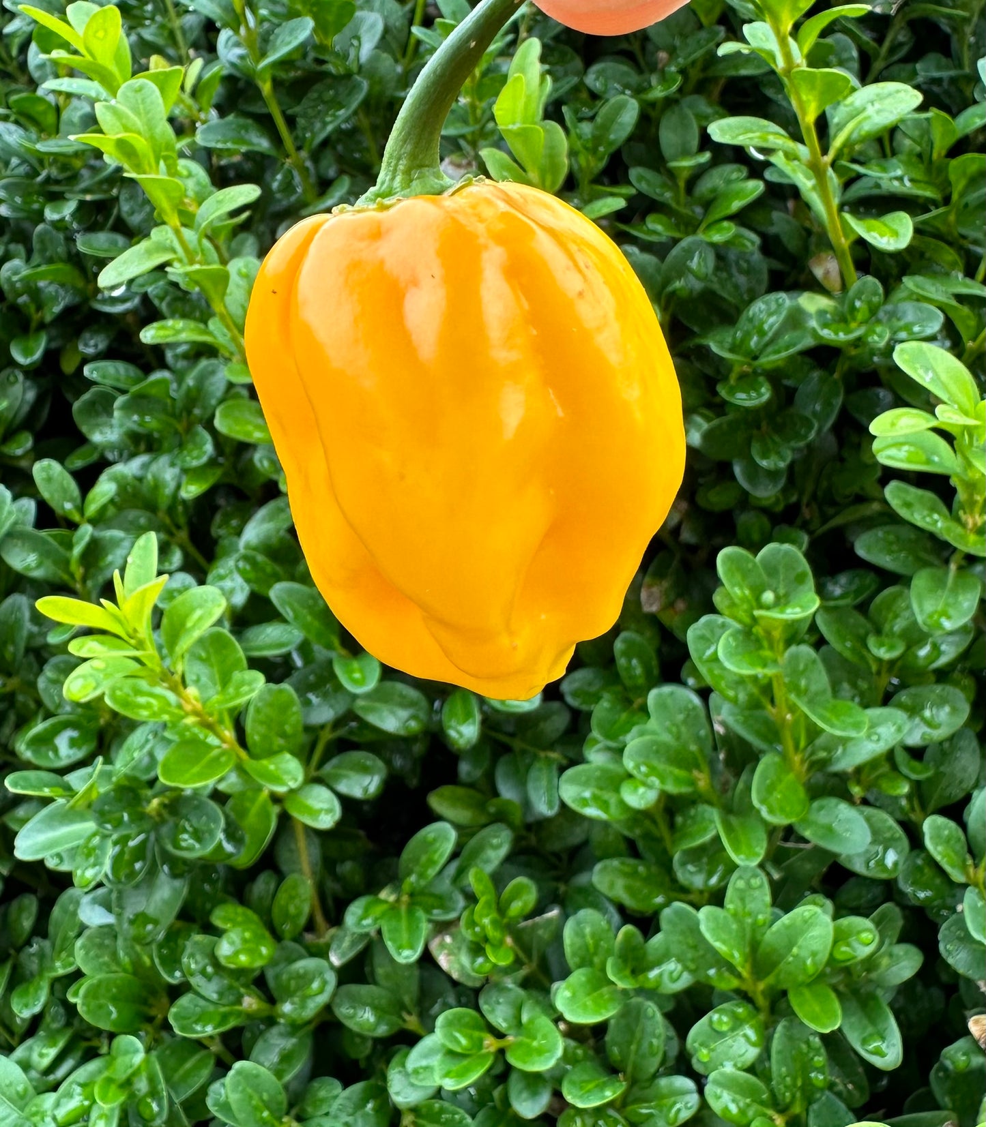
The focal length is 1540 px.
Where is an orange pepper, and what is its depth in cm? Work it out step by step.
Position in the image: (467, 425)
Endpoints: (413, 200), (530, 695)
Size in pixels = sqrt((530 - 413)^2 + (695 - 200)^2) = 509 px
Physical size: about 5.2 cm
Distance from the camera = focal length * physical size / size in pixels = 1540 * 5.2 / 509 = 15.7 cm
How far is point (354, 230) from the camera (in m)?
0.157
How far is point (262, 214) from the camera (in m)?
0.226
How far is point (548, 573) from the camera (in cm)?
16.7
